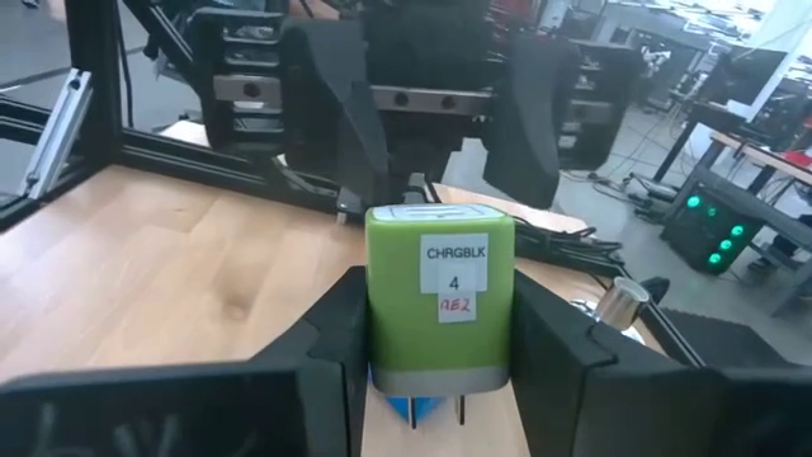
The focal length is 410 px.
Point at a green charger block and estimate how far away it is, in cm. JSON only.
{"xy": [438, 245], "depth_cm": 8.6}
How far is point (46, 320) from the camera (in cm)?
30.9
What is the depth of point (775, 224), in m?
2.819
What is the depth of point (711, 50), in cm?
386.2
